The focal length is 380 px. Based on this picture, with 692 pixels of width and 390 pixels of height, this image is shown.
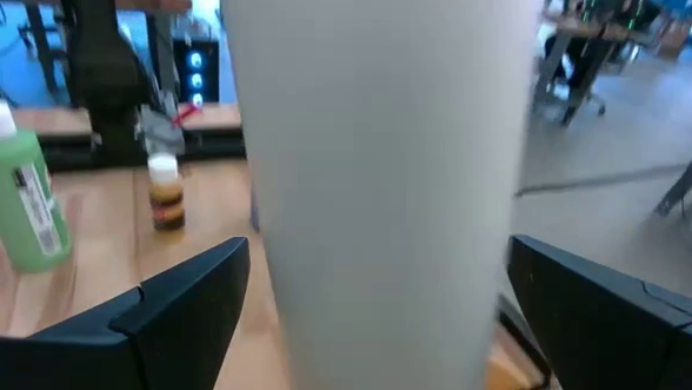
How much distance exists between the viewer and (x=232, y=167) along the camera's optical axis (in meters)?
0.57

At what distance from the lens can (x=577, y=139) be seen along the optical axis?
3.13 m

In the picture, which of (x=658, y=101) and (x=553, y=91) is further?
(x=658, y=101)

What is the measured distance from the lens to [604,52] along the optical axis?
3.03 metres

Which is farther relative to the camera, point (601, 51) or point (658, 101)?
point (658, 101)

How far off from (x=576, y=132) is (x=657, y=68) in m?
3.19

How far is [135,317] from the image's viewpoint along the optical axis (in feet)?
0.21

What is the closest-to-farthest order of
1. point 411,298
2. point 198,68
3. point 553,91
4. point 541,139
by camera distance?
1. point 411,298
2. point 198,68
3. point 541,139
4. point 553,91

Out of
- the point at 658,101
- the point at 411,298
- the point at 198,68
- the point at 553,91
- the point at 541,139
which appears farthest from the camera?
the point at 658,101

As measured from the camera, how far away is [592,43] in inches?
120.13

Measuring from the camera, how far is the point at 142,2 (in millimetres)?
1282

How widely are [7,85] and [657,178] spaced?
437.9 cm

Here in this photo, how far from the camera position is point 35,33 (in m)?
2.25

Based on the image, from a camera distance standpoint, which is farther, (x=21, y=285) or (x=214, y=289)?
(x=21, y=285)

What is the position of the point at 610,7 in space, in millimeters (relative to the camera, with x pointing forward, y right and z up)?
(2956, 2097, 1484)

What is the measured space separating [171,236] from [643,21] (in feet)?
13.83

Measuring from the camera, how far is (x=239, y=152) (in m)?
0.58

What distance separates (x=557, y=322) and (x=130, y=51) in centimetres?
50.6

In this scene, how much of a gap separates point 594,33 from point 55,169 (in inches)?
133.51

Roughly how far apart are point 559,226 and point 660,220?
795 mm

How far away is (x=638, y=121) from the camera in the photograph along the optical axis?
3803 mm

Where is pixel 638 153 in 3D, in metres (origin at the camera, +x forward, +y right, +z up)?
(3.114, 2.431, 0.342)

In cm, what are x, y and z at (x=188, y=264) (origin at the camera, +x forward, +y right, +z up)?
(8.7, -3.5, -1.6)
